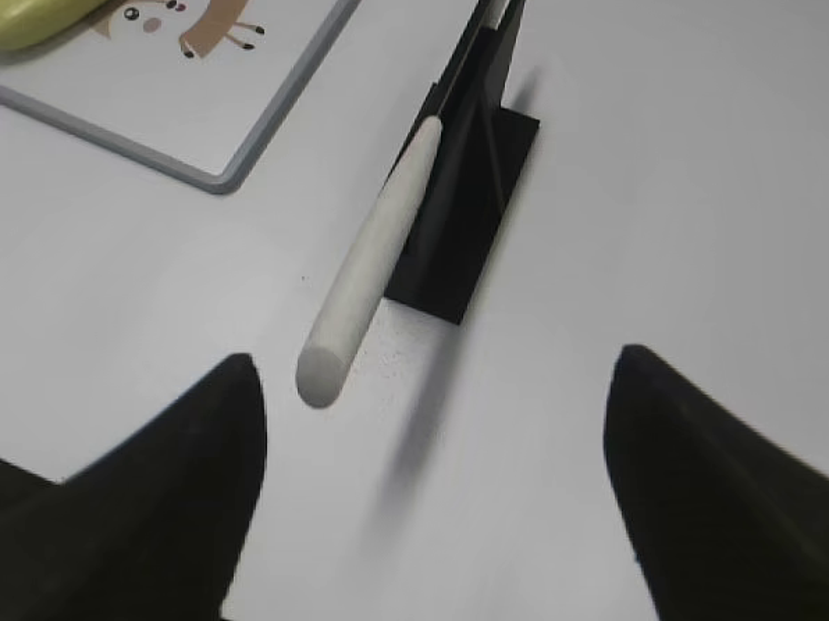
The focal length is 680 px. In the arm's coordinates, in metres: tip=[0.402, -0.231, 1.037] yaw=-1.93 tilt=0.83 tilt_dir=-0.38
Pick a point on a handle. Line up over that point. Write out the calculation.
Handle: at (370, 267)
Spot straight below the gripper: (420, 504)
Gap right in the picture ≈ -0.021 m
Gap up in the picture ≈ 0.075 m
Picture right, in the arm's axes = (cos(yaw), sin(yaw)) = (cos(-1.93), sin(-1.93)) = (-0.352, -0.936)
Picture up, in the arm's axes = (-sin(yaw), cos(yaw)) = (0.936, -0.352)
Move = gap right · picture right + gap up · picture up = -0.021 · (-0.352, -0.936) + 0.075 · (0.936, -0.352) = (0.078, -0.007) m
New position = tip + move = (0.402, -0.231) + (0.078, -0.007) = (0.480, -0.238) m
Length of the move = √(0.078² + (-0.007)²) = 0.078 m
Lined up before moving (within 0.02 m)? 0.078 ≥ 0.02, so no
